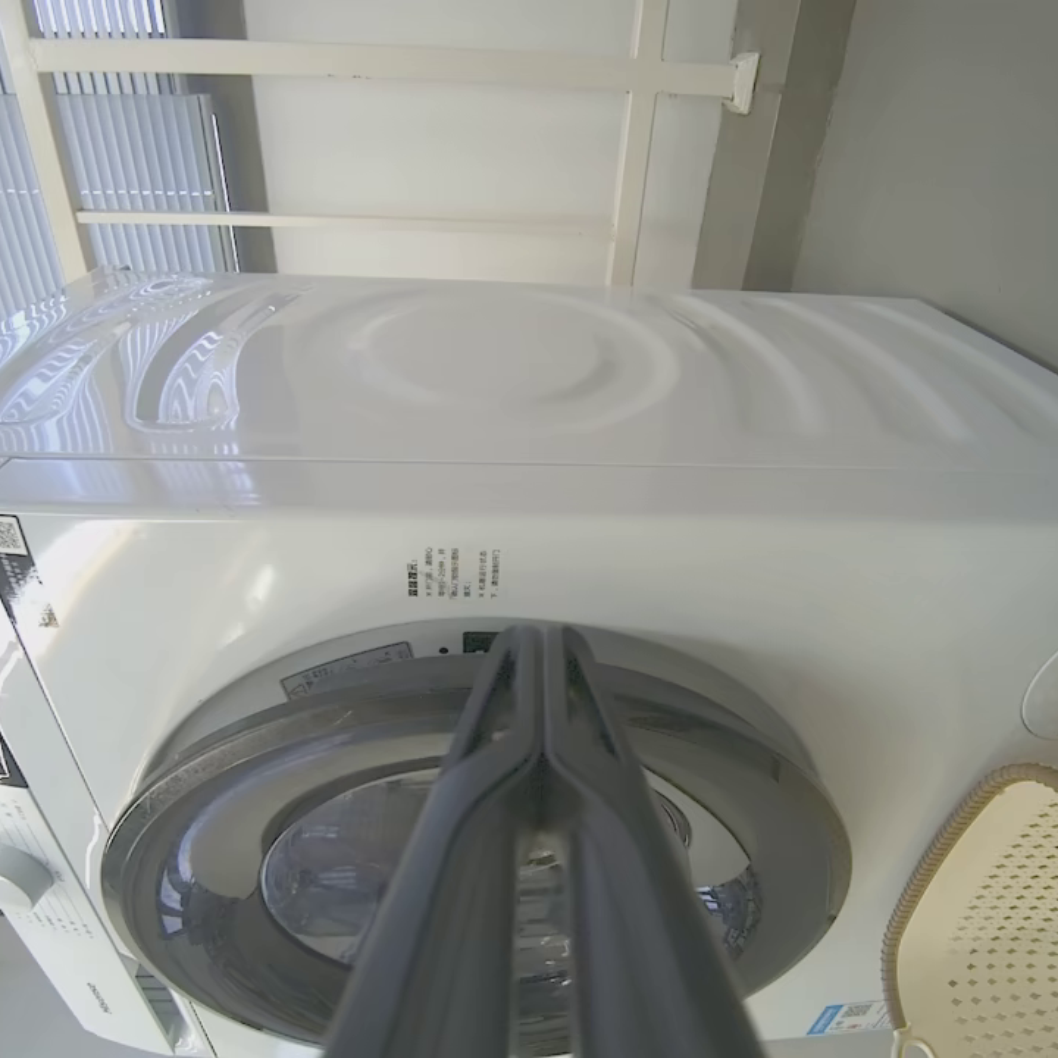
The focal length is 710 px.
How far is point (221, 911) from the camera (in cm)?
44.0
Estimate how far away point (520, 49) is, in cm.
91.5
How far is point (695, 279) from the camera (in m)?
1.086
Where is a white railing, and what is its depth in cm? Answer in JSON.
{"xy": [40, 56], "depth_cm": 81.3}
